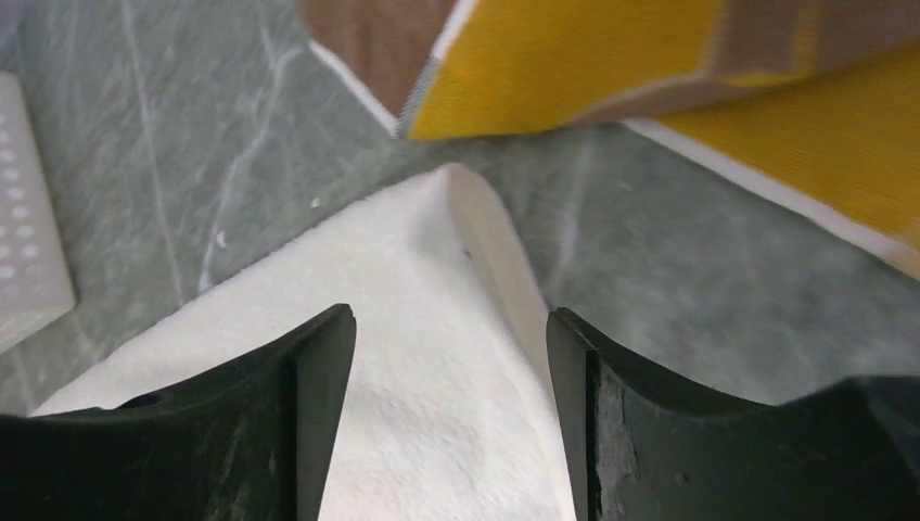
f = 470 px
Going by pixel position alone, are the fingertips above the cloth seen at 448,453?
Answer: yes
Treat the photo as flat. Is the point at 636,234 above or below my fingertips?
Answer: above
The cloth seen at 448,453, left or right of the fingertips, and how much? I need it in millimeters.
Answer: left: 3 mm
